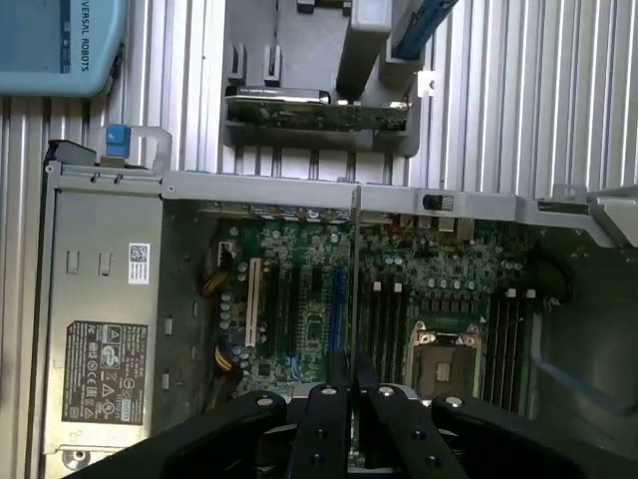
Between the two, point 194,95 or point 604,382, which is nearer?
point 604,382

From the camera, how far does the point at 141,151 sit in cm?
26.9

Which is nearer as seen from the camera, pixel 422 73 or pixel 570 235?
pixel 570 235

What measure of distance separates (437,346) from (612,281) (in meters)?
0.163

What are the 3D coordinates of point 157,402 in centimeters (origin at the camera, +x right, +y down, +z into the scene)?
(-10.7, 10.5, 25.8)

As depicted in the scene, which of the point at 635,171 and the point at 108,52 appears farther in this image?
the point at 635,171

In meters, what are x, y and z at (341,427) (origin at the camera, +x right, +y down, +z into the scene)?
(0.005, 0.042, 0.089)

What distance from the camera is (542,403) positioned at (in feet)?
1.270

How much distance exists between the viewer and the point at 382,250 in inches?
15.64

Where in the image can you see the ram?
(356, 288)

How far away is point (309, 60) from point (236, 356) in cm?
31.1

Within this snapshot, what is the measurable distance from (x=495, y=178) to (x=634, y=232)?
17.9cm

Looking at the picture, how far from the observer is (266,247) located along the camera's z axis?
39.2 cm

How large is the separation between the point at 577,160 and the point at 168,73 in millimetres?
449

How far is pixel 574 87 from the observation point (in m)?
0.426

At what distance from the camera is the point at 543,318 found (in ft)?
1.295

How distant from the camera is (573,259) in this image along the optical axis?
1.147 feet

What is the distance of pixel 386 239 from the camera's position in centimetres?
39.7
